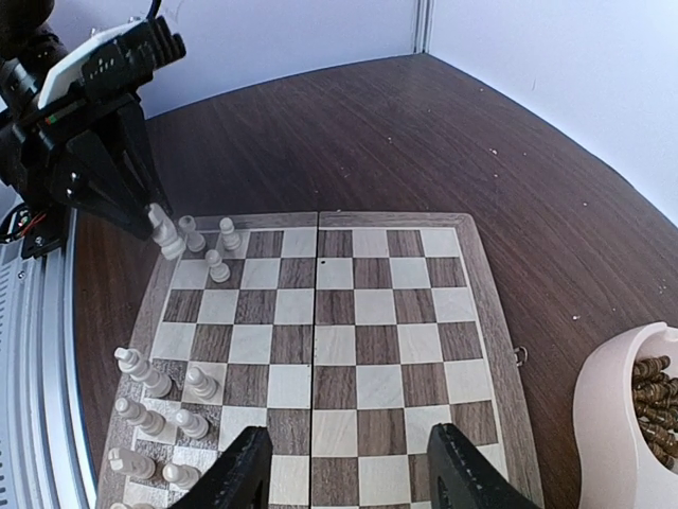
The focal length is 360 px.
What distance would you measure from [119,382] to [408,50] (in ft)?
2.777

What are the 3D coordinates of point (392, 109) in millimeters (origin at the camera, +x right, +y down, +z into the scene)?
(72, -212, 507)

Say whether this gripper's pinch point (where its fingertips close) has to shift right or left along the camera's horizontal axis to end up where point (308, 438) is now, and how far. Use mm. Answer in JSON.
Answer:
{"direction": "left", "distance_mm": 23}

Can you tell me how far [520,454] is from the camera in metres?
0.185

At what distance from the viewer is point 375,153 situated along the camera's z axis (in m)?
0.427

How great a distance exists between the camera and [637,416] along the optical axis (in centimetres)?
19.3

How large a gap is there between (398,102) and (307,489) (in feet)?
1.702

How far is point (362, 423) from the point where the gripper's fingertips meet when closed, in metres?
0.123

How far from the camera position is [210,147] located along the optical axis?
17.48 inches

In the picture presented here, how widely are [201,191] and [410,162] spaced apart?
0.805ft

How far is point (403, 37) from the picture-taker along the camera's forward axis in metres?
0.723

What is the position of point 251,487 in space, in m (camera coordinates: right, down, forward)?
(-0.023, 0.059, 0.075)

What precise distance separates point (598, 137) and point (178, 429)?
650 mm

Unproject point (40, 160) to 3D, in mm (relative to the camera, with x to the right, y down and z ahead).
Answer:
(-177, -53, 153)

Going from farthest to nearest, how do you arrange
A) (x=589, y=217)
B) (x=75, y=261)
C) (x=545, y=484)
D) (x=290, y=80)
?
(x=290, y=80)
(x=589, y=217)
(x=75, y=261)
(x=545, y=484)

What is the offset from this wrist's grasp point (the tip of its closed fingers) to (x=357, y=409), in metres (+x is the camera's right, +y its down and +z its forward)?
(0.007, 0.044, 0.117)

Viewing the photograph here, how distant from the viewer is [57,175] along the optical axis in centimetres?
16.6

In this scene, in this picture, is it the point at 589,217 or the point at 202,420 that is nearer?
the point at 202,420

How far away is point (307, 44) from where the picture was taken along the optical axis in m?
0.623

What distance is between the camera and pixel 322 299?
263 millimetres

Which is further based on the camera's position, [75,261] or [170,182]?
[170,182]

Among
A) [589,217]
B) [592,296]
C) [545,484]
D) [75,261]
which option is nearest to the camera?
[545,484]

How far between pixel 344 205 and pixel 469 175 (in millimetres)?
158

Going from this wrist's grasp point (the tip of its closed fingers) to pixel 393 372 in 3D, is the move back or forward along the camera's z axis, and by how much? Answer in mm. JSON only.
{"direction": "forward", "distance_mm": 134}

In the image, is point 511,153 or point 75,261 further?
point 511,153

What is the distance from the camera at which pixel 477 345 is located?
0.238 metres

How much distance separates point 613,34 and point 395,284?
1.654 ft
